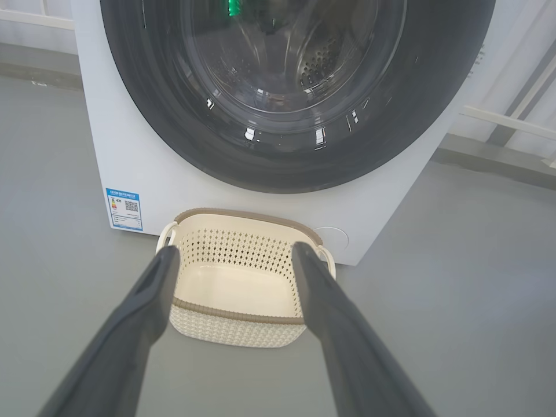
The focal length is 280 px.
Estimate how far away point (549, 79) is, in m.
1.115
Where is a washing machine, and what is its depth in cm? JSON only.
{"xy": [273, 105], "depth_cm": 43.6}
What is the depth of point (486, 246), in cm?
80.8
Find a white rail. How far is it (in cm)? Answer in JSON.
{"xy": [26, 18], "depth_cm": 102.6}
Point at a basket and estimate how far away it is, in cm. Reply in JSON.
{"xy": [234, 302], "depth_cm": 53.5}
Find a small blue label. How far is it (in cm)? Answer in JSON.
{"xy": [124, 203], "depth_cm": 55.0}
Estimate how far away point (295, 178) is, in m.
0.437
